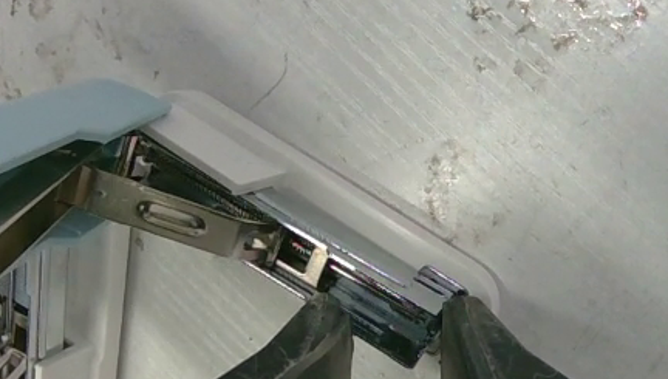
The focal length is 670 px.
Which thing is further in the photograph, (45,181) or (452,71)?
(452,71)

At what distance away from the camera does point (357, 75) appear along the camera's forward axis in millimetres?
165

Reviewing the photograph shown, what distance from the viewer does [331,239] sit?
0.504ft

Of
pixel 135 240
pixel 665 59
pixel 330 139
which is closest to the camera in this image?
pixel 665 59

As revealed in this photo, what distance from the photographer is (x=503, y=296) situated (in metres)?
0.156

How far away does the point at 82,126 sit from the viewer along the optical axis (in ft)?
0.442

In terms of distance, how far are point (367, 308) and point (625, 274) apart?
58 mm

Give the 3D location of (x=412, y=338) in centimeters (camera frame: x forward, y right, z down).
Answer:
(14.8, 1.8, 3.3)

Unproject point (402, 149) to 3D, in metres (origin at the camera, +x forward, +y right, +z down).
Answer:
(0.162, 0.017, -0.010)

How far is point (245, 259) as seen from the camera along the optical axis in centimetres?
15.5

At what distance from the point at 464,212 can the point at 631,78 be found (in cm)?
4.8

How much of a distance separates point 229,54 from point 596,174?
0.324 ft

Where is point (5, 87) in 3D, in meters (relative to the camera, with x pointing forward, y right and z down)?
(0.228, -0.104, -0.032)

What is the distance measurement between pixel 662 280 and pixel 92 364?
0.561ft

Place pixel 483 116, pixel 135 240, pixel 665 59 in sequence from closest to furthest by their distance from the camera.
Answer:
pixel 665 59 → pixel 483 116 → pixel 135 240

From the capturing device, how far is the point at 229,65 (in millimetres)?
183

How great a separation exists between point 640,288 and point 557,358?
0.026 meters

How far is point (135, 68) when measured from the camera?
0.654 feet

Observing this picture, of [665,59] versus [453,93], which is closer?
[665,59]

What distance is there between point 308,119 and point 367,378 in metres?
0.071

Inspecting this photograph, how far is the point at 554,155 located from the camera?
0.474 feet

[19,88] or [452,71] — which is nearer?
[452,71]

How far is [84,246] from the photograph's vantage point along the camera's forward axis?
20.5 centimetres
